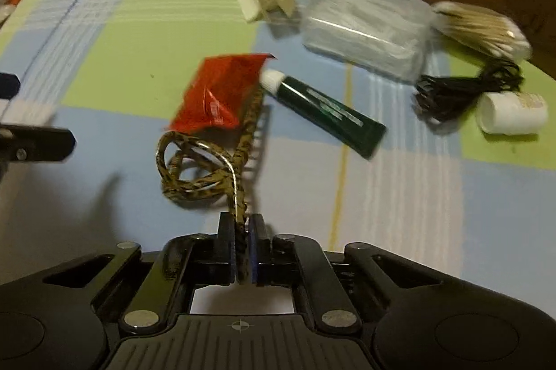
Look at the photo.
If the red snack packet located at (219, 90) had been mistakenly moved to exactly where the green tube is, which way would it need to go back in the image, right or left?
Left
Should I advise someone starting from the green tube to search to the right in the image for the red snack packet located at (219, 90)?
No
